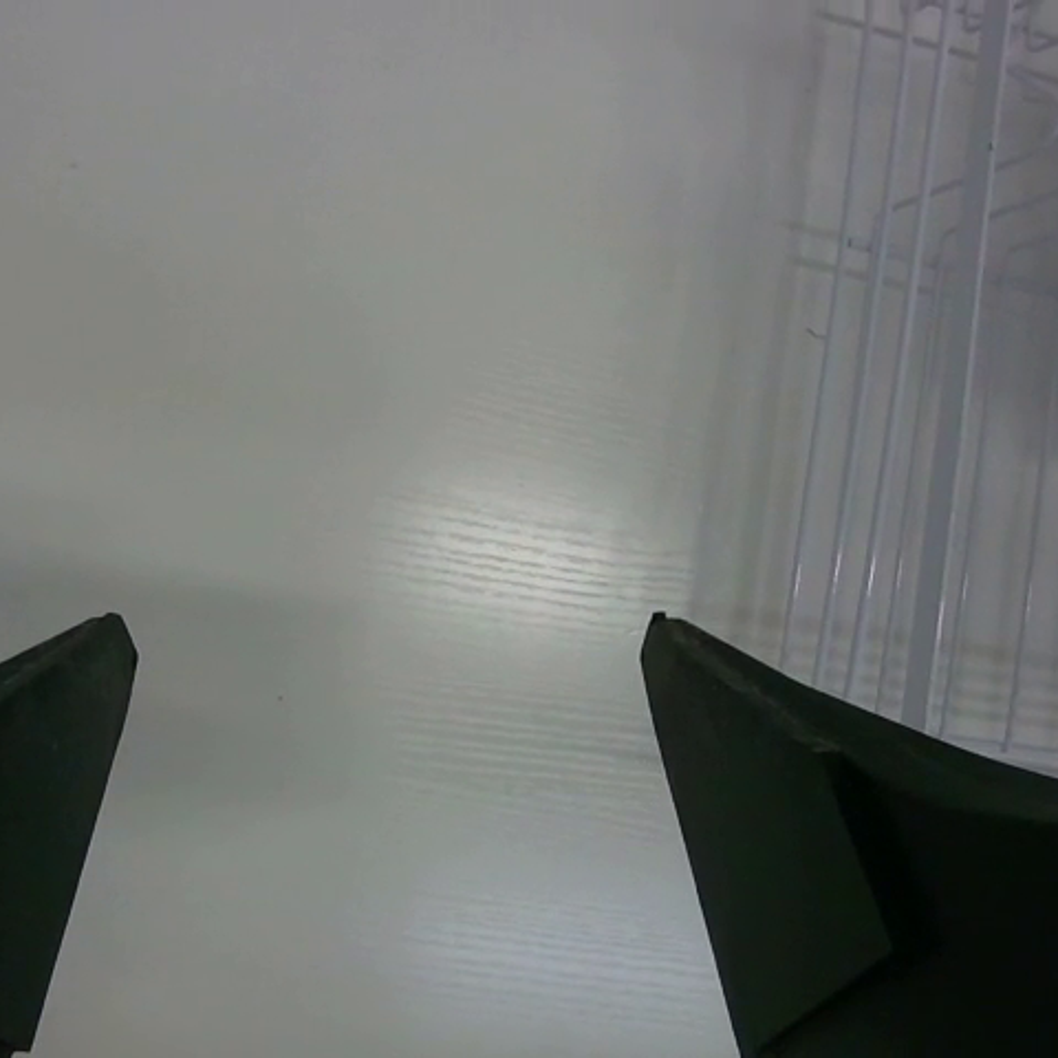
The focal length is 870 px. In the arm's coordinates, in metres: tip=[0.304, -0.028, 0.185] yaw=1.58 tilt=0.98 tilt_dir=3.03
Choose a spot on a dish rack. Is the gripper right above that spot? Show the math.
Dish rack: at (946, 556)
Going straight down, the gripper lands at: (320, 624)
Gap right in the picture ~ 0.271 m
Gap up in the picture ~ 0.027 m
Picture right, in the arm's axes = (cos(yaw), sin(yaw)) = (cos(1.58), sin(1.58)) = (-0.009, 1.000)
Picture up, in the arm's axes = (-sin(yaw), cos(yaw)) = (-1.000, -0.009)
Move = gap right * picture right + gap up * picture up = 0.271 * (-0.009, 1.000) + 0.027 * (-1.000, -0.009) = (-0.029, 0.271) m
Target = tip + move = (0.304, -0.028) + (-0.029, 0.271) = (0.275, 0.243) m
Length of the move = sqrt((-0.029)**2 + 0.271**2) = 0.273 m
Lined up (within 0.02 m)? 0.273 >= 0.02, so no
